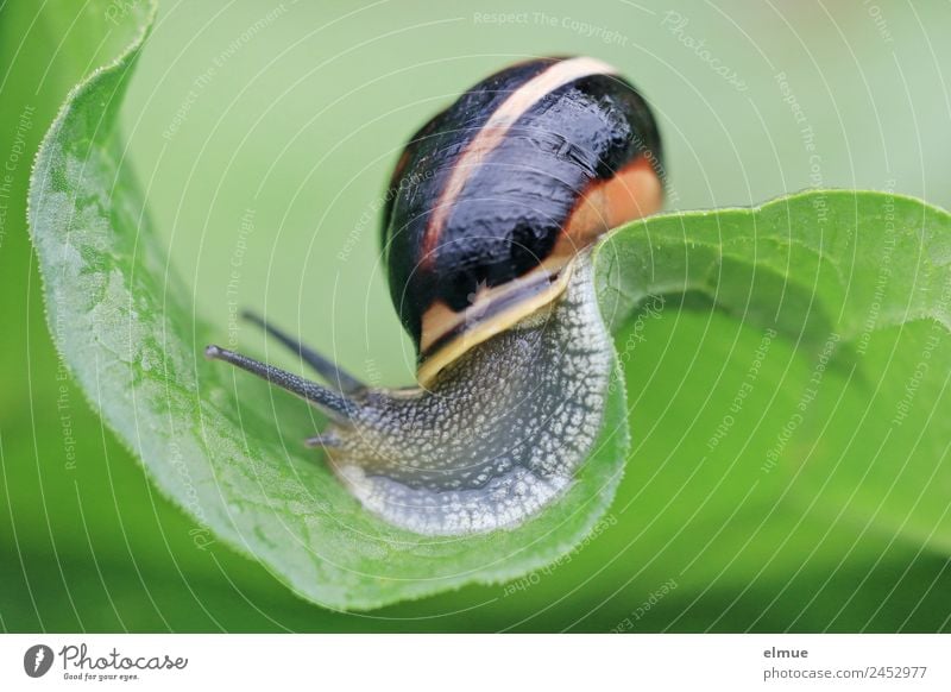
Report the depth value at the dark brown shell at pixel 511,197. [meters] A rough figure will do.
About 0.09m
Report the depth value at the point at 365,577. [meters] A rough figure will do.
About 0.08m
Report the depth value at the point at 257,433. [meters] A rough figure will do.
About 0.08m
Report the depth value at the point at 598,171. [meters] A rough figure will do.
About 0.09m
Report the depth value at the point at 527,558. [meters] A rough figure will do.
About 0.08m
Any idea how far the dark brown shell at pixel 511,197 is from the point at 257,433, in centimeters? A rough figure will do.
About 2cm
